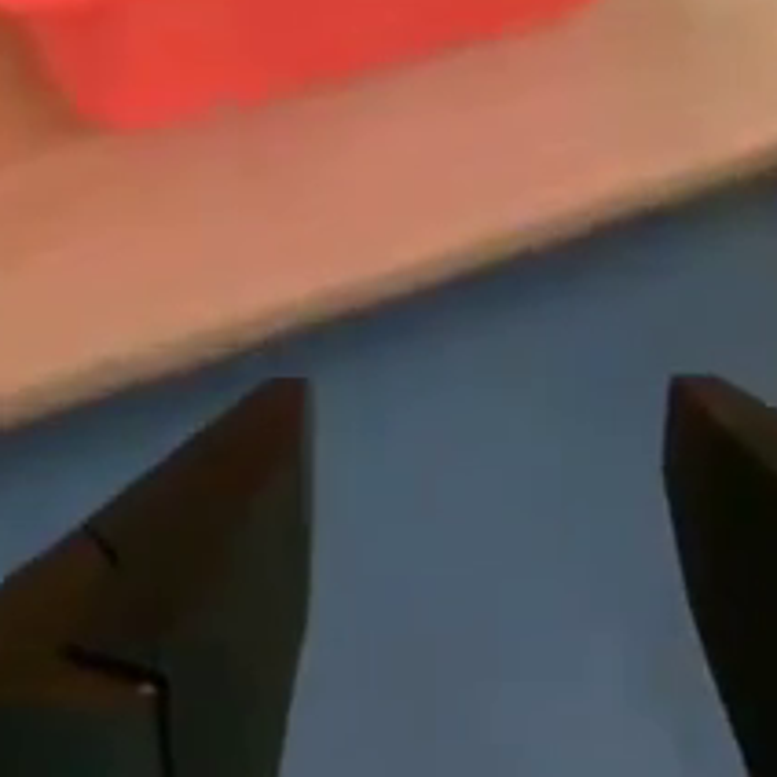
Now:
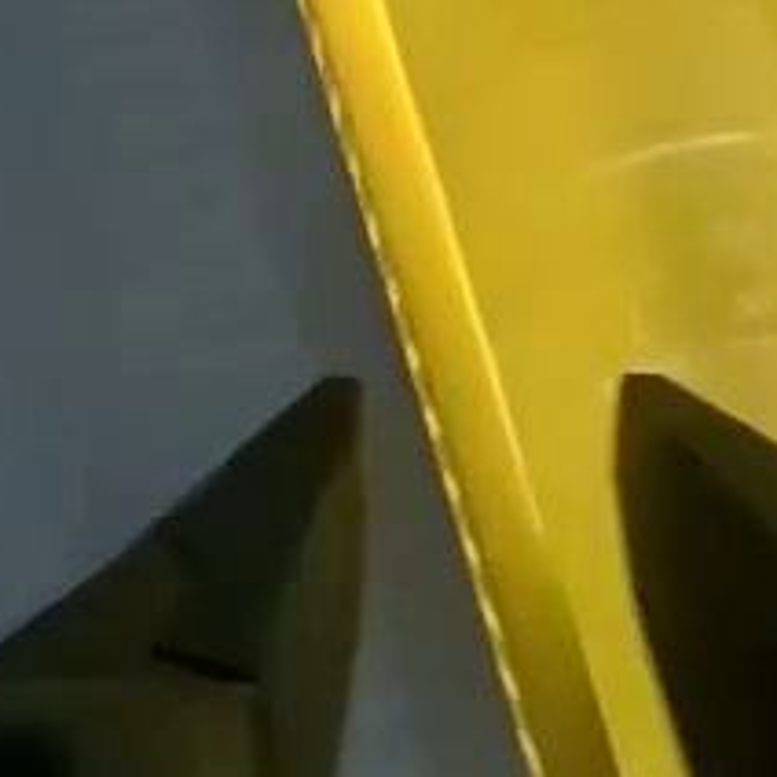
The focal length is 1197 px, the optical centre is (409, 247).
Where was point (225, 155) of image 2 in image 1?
out of view
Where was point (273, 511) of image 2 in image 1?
on the gripper
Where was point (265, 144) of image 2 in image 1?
out of view
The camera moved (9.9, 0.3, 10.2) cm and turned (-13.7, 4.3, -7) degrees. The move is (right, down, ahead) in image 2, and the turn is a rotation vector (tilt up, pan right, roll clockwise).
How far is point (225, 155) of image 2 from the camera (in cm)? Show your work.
In image 1: out of view, so can't triangulate
Depth by eye ≈ 13.5 cm
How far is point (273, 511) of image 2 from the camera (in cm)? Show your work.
In image 1: it moves with the camera, so can't triangulate
Depth by eye ≈ 7.7 cm
